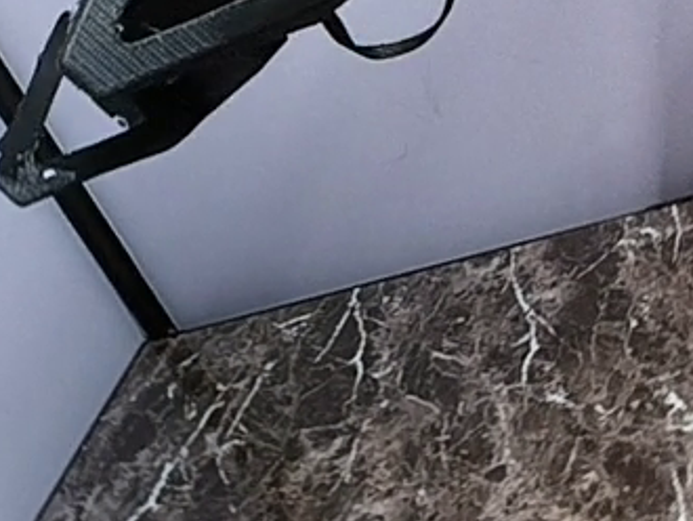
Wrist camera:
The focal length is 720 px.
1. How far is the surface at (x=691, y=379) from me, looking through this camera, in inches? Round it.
Around 19in
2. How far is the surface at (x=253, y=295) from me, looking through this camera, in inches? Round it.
Around 36in
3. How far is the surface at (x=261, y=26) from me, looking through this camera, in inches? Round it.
Around 7in
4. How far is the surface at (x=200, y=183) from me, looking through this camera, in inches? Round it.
Around 33in
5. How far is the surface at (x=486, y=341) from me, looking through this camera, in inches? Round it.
Around 24in
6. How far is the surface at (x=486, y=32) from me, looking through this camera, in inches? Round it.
Around 27in
